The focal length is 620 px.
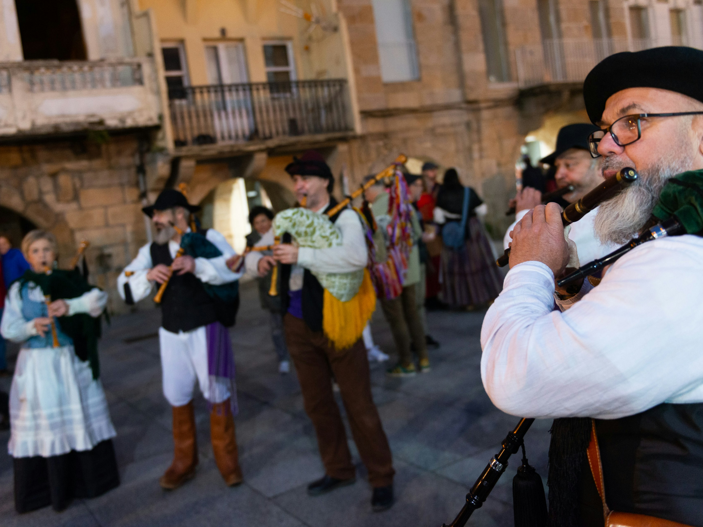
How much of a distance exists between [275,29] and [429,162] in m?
4.83

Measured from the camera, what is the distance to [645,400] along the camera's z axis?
1.13m

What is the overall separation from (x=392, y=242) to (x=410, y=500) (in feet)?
8.85

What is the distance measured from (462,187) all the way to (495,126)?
21.2 ft

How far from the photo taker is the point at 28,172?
1116 cm

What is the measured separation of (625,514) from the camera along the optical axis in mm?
1284

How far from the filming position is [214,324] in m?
4.19

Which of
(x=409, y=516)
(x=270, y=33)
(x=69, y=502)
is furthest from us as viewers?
(x=270, y=33)

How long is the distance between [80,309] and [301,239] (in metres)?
1.66

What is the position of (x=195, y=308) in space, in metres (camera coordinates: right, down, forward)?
(-1.04, 0.30, 4.11)

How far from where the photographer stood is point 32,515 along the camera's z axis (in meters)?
3.95

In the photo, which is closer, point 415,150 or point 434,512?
point 434,512

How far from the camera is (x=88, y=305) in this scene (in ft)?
13.9

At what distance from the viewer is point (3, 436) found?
5485 mm

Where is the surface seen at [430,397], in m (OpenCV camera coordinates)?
(0.68, 1.15, 5.30)

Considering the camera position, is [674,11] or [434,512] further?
[674,11]

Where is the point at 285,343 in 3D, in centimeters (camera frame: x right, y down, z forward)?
(-60, 74, 568)

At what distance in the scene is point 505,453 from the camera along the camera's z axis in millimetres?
1703

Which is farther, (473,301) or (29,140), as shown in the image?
(29,140)

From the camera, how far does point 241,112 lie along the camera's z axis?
40.3 ft

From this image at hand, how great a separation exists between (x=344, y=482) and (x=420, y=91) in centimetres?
1110

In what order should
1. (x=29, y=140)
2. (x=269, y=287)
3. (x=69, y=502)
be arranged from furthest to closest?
(x=29, y=140)
(x=269, y=287)
(x=69, y=502)

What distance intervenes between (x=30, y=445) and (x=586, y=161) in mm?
3821
